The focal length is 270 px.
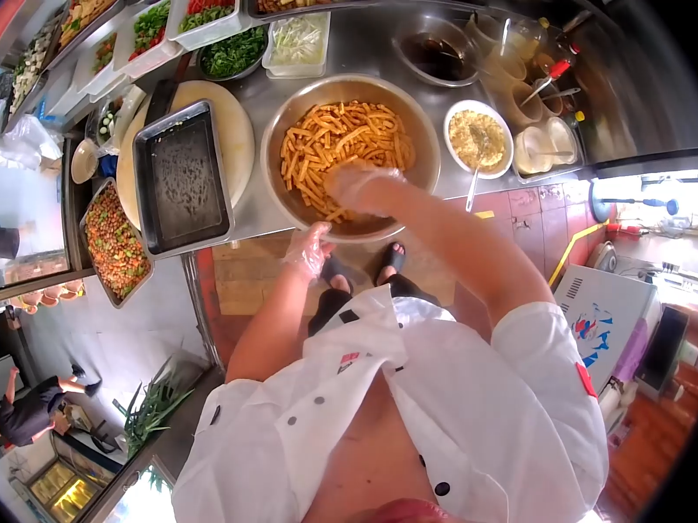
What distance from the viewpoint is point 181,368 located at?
1406mm

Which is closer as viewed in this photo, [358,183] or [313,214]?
[358,183]

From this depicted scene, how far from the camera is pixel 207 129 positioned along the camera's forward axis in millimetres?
562

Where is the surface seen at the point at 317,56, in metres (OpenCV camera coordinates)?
(-0.070, -0.547, 0.559)

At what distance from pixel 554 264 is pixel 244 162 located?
2.233 metres

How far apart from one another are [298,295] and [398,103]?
1.720ft

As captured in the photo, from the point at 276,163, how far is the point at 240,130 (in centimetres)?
14.1

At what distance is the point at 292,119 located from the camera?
58.9 cm

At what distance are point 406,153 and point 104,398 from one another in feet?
10.808

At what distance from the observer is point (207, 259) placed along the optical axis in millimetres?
1512

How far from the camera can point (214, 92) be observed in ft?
1.790

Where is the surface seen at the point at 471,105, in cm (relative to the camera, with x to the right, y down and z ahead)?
(35.6, -43.1, 60.3)

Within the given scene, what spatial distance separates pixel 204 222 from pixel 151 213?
18.5 centimetres

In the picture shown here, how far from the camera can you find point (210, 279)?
5.038ft

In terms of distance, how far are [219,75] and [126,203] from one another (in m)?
0.469

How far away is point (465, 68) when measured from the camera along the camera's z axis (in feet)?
1.983

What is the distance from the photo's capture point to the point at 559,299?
1551 millimetres

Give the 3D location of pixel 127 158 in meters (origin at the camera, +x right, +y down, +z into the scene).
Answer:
(-0.673, -0.312, 0.564)

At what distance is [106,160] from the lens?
0.561 meters
